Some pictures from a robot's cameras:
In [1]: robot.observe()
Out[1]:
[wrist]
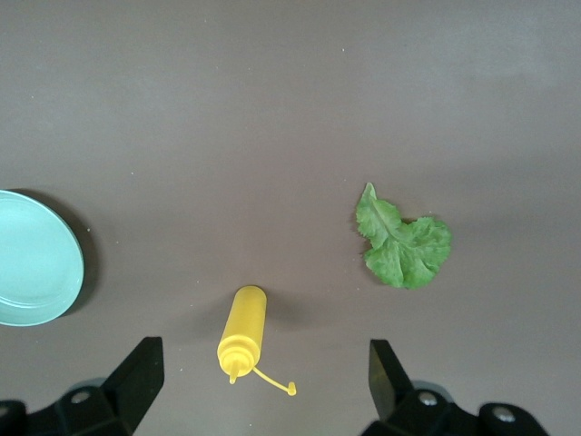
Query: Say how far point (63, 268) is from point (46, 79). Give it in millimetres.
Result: about 253 mm
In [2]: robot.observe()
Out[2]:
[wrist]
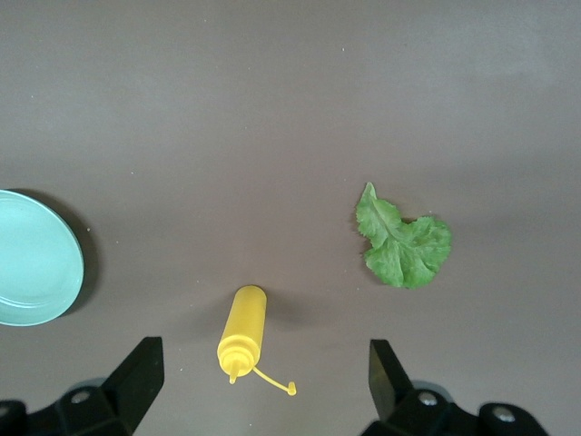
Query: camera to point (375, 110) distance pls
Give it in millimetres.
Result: about 452 mm
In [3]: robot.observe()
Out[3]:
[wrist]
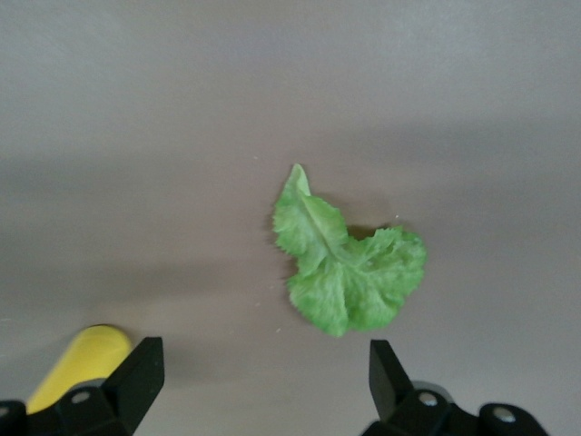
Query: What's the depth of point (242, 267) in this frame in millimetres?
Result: about 304 mm
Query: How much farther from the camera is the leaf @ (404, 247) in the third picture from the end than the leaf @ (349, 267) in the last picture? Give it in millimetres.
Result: 191 mm
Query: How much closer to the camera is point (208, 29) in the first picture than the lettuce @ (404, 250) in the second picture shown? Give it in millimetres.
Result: 65 mm
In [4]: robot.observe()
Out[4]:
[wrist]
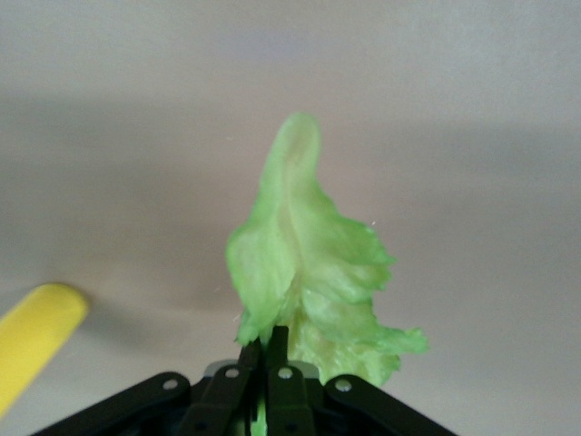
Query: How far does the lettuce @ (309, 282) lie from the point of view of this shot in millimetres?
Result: about 149 mm
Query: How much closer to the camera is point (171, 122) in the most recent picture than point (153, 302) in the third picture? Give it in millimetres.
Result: 61 mm
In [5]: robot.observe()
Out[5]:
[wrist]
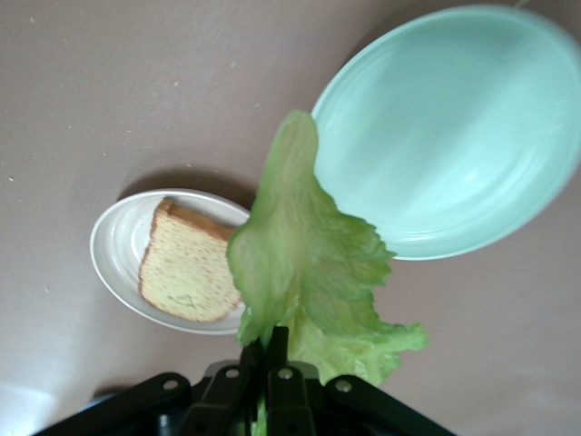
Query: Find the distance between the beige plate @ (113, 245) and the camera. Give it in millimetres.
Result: about 345 mm
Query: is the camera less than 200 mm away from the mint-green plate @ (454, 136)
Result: nope
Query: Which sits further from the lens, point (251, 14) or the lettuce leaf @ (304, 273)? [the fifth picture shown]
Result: point (251, 14)
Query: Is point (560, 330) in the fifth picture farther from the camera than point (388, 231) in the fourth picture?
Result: yep
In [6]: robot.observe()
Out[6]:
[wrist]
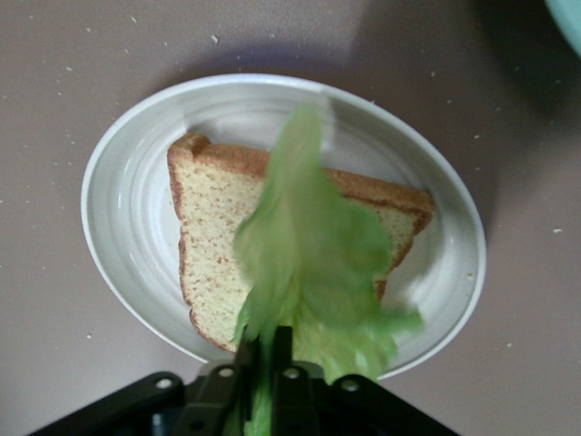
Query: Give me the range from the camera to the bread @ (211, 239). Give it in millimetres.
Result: about 174 mm
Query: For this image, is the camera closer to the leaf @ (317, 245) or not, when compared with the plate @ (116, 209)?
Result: yep
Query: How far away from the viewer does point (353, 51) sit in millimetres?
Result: about 137 mm
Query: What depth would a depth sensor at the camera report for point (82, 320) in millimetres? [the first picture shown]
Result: about 527 mm
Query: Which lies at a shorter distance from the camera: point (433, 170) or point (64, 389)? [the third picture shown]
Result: point (64, 389)
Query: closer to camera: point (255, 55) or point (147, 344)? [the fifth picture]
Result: point (255, 55)
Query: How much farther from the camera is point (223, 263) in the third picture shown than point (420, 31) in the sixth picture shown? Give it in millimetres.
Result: 173 mm
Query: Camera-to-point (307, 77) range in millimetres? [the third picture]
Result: about 255 mm
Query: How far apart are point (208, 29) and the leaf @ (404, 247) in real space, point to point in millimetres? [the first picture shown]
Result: about 380 mm
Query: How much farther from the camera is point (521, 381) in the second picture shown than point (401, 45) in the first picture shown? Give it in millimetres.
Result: 132 mm
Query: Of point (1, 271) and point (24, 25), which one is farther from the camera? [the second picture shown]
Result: point (1, 271)
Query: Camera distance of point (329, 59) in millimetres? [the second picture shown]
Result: about 436 mm
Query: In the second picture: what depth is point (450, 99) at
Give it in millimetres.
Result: about 450 mm
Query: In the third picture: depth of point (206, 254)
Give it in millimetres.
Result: about 296 mm
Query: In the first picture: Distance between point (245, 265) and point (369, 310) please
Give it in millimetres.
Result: about 198 mm
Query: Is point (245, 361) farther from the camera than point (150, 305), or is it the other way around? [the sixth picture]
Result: point (150, 305)
